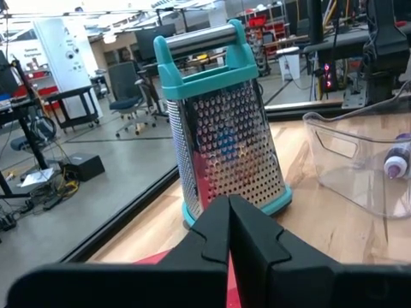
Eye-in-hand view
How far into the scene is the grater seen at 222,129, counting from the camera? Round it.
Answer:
About 33 centimetres from the camera.
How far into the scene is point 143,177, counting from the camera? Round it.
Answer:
About 269 centimetres from the camera.
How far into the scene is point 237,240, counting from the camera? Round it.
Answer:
About 9 centimetres from the camera.
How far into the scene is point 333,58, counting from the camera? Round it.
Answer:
About 100 centimetres from the camera.
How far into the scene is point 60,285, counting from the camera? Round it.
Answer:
About 3 centimetres from the camera.
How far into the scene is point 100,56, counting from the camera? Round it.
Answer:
About 515 centimetres from the camera.
